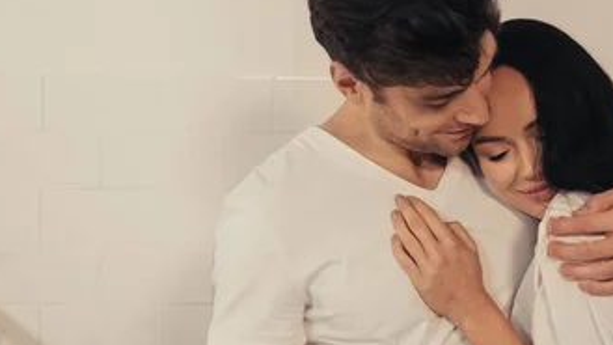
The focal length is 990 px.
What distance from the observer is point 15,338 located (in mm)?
1471

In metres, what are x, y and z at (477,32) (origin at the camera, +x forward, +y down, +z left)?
(0.94, -0.13, -0.16)

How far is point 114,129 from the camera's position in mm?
1467

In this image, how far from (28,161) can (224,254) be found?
55cm

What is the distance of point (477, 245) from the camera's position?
3.59 feet

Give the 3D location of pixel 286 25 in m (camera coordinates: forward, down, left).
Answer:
(1.48, -0.22, 0.03)

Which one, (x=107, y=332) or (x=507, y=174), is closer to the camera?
(x=507, y=174)

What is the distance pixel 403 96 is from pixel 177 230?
60 cm

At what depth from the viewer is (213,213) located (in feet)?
4.87

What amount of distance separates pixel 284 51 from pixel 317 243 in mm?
524

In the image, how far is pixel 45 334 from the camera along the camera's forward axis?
4.85 ft

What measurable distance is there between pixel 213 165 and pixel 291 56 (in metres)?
0.20

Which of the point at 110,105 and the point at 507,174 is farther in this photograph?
the point at 110,105

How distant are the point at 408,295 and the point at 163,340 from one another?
57cm

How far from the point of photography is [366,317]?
103 centimetres

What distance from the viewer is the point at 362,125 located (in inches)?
43.7

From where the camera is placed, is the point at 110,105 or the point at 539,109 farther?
the point at 110,105

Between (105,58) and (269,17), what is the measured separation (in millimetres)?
252

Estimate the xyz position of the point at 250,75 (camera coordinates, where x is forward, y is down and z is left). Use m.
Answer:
(1.48, -0.14, 0.08)

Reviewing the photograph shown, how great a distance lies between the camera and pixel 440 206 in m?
1.09

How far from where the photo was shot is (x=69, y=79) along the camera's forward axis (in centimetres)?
146
